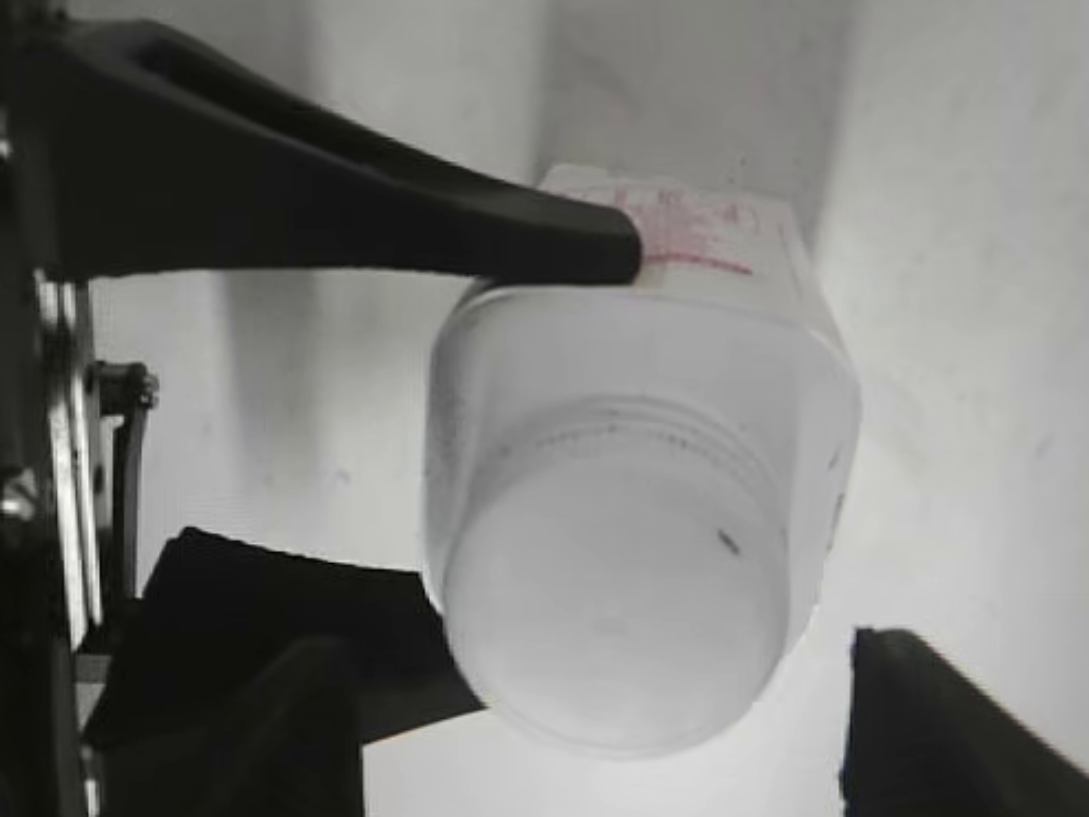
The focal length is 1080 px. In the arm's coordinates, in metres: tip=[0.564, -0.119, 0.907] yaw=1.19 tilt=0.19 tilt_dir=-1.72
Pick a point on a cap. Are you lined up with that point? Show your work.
Cap: pixel (614, 605)
Where the gripper would land: (610, 692)
Gap right in the image ~ 0.000 m
Gap up in the image ~ 0.012 m
Image right, in the arm's axes = (cos(yaw), sin(yaw)) = (cos(1.19), sin(1.19)) = (0.372, 0.928)
Image up, in the arm's axes = (-sin(yaw), cos(yaw)) = (-0.928, 0.372)
Move = gap right * image right + gap up * image up = 0.000 * (0.372, 0.928) + 0.012 * (-0.928, 0.372) = (-0.011, 0.004) m
Target = tip + move = (0.564, -0.119) + (-0.011, 0.004) = (0.553, -0.115) m
Length of the move = sqrt((-0.011)**2 + 0.004**2) = 0.012 m
Lined up (within 0.02 m)? 0.012 < 0.02, so yes
